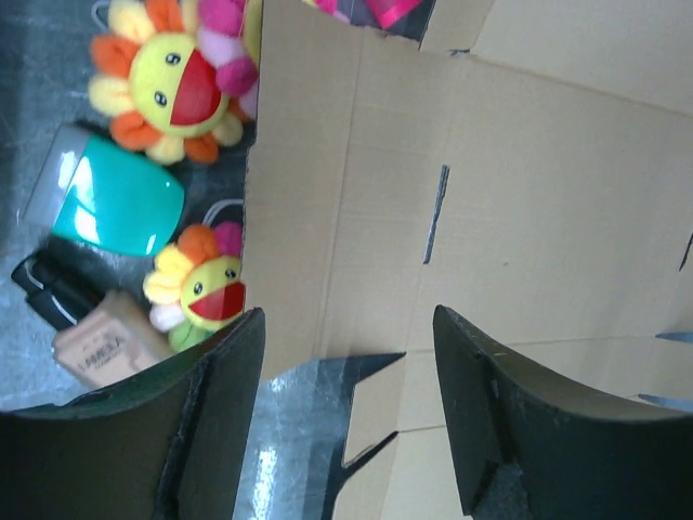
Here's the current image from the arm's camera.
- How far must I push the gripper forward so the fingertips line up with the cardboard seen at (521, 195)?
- The gripper's remaining advance to be level with the cardboard is 4.9 inches.
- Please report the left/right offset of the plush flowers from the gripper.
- Relative to the jaws, the side-to-side position of the plush flowers is 2.7 inches left.
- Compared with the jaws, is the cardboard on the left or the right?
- To line up with the cardboard, the gripper must shift right.
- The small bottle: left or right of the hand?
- To bring the tool in line with the small bottle, nudge it left.
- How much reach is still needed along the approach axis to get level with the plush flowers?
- Ignoring sideways offset, the plush flowers are ahead of the fingertips along the gripper's axis by 3.0 inches.
